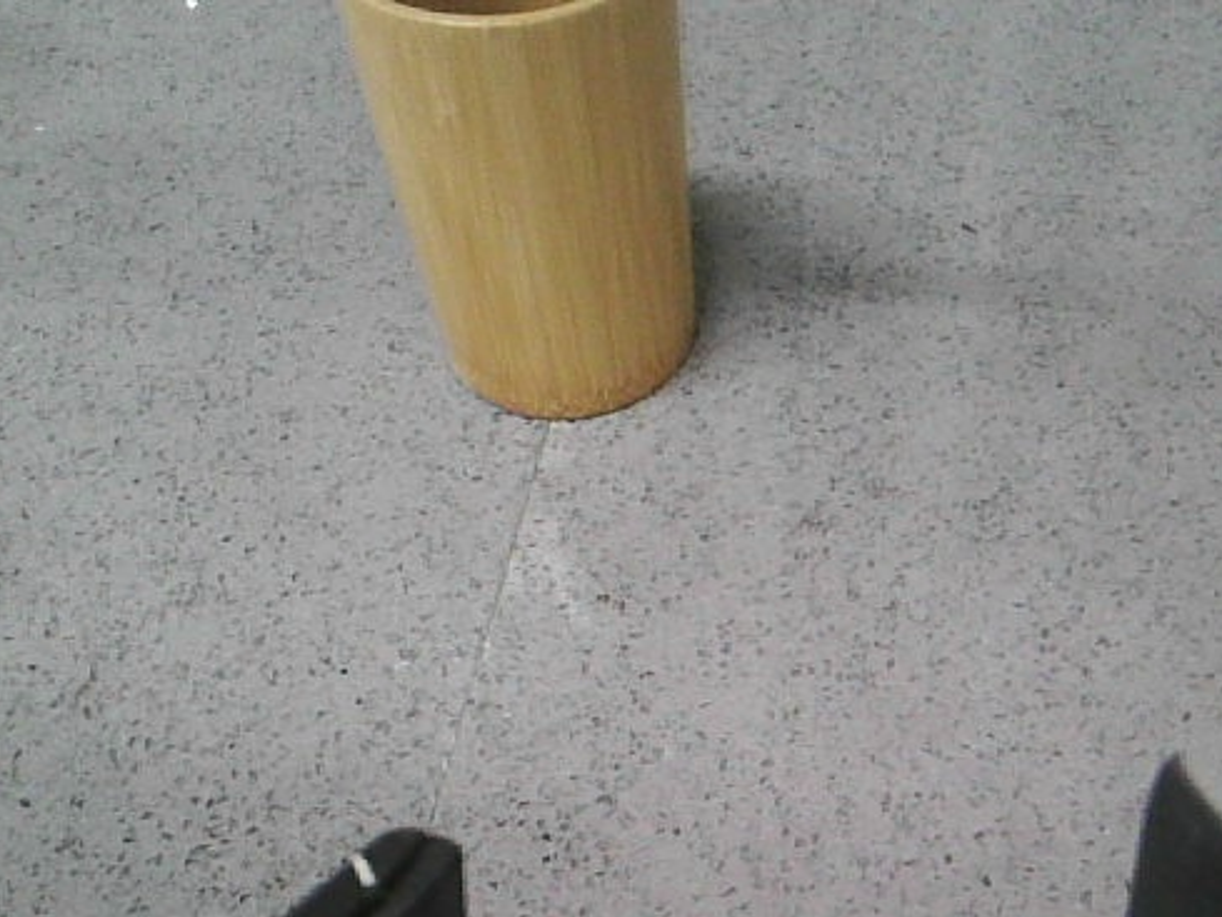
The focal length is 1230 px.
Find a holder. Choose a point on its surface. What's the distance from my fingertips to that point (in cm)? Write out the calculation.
Where the fingertips would meet: at (798, 908), depth: about 11.7 cm
Holder: at (523, 191), depth: about 30.2 cm
Ahead = object depth - fingertip depth = 30.2 - 11.7 = 18.5 cm
Right of the fingertips: about -6.2 cm
Down from the fingertips: about -12.5 cm
Total distance = sqrt(ahead^2 + right^2 + down^2) = sqrt(18.5^2 + (-6.2)^2 + (-12.5)^2) = 23.2 cm
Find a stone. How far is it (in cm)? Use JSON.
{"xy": [488, 628], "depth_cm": 33.6}
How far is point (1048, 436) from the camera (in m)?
0.371
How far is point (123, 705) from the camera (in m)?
0.325
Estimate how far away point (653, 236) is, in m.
0.331
